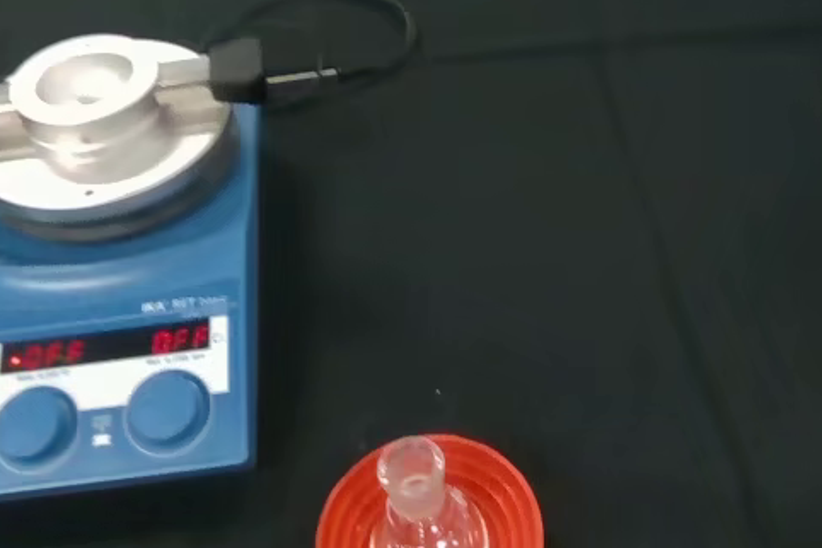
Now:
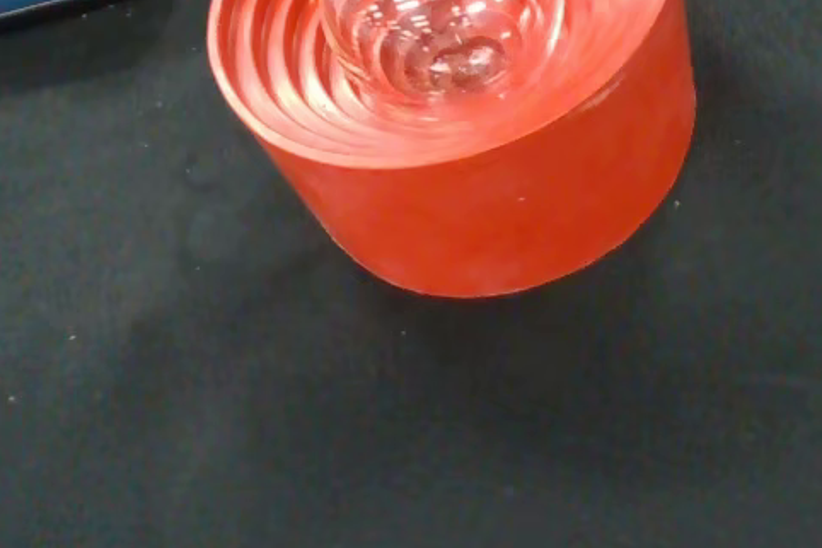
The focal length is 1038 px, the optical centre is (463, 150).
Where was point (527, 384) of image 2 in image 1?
out of view
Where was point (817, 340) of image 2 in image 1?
out of view
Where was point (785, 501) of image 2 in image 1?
out of view
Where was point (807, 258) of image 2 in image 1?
out of view
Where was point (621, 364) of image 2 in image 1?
out of view
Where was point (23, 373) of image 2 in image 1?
out of view
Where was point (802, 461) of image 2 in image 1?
out of view
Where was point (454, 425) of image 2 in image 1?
out of view
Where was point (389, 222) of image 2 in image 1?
out of view
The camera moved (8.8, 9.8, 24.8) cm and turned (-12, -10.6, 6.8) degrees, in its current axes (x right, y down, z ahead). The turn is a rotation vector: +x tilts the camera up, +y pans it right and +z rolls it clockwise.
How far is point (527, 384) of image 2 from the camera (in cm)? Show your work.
Match in image 1: out of view, so can't triangulate
Depth by eye ≈ 20.4 cm
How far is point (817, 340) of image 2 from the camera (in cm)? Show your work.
Match in image 1: out of view, so can't triangulate
Depth by eye ≈ 19.5 cm
